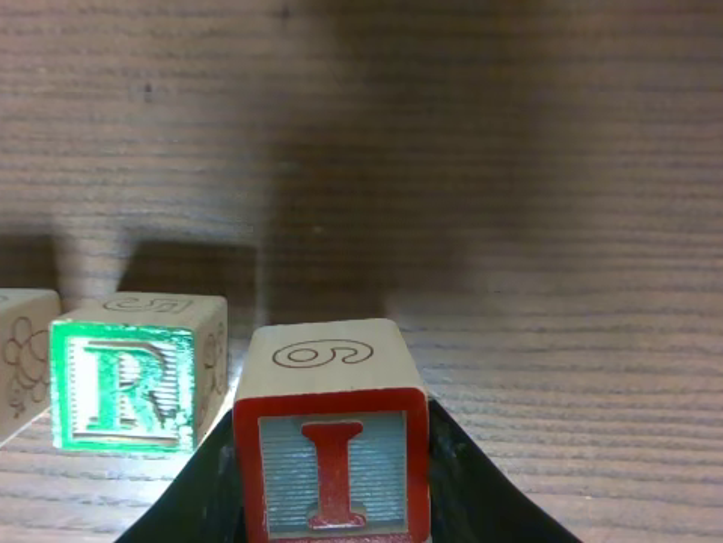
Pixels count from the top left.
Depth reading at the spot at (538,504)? Approximately 13.8cm.
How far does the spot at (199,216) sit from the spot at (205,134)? Approximately 2.0cm.
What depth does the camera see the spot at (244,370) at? Approximately 8.4cm.
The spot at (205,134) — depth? Approximately 11.8cm.
